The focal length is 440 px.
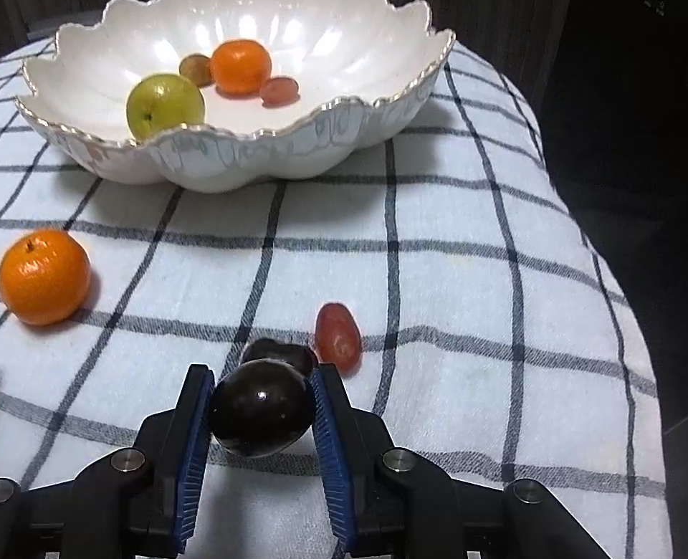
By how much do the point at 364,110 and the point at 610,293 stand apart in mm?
164

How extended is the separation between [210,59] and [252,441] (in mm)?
282

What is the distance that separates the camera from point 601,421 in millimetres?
160

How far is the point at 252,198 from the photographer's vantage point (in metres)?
0.235

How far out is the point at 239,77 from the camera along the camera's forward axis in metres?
0.277

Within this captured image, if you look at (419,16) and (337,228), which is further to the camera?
(419,16)

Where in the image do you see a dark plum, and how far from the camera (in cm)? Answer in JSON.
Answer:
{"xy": [261, 418], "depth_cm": 10.0}

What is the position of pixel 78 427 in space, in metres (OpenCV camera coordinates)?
(-0.102, 0.061, 0.144)

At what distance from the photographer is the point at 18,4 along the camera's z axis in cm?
53.7

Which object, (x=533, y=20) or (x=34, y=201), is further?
(x=533, y=20)

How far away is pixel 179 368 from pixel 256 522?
0.230 ft

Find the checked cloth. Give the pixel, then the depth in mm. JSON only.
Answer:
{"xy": [471, 282], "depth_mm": 204}

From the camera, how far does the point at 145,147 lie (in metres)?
0.166

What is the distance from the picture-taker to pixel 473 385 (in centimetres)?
17.2

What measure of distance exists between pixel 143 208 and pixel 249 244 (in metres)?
0.068

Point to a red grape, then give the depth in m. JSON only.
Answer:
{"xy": [337, 332], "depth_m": 0.171}

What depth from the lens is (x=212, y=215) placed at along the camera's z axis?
0.740 feet

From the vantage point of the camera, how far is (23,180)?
23.4cm

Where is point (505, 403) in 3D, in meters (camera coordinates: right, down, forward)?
(0.067, 0.049, 0.166)

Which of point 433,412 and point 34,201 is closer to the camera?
point 433,412

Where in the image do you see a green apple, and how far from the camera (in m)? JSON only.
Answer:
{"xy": [165, 104], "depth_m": 0.216}
